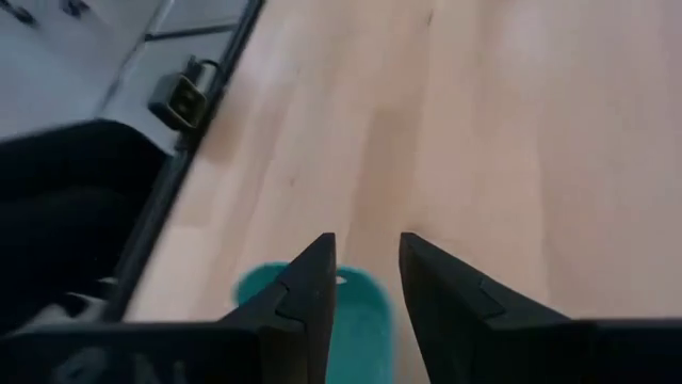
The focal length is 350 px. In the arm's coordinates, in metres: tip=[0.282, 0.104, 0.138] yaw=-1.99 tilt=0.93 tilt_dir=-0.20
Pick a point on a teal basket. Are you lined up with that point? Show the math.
Teal basket: pixel (360, 350)
Where the gripper would land if it went straight down: (417, 330)
Error right in the picture ~ -0.032 m
Error up in the picture ~ -0.016 m
Picture right, in the arm's axes = (cos(yaw), sin(yaw)) = (cos(-1.99), sin(-1.99)) = (-0.407, -0.913)
Picture up, in the arm's axes = (-sin(yaw), cos(yaw)) = (0.913, -0.407)
Move = error right * picture right + error up * picture up = -0.032 * (-0.407, -0.913) + (-0.016) * (0.913, -0.407) = (-0.002, 0.036) m
New position = tip + move = (0.282, 0.104) + (-0.002, 0.036) = (0.280, 0.140) m
Length of the move = sqrt((-0.002)**2 + 0.036**2) = 0.036 m
Lined up (within 0.02 m)? 0.036 >= 0.02, so no
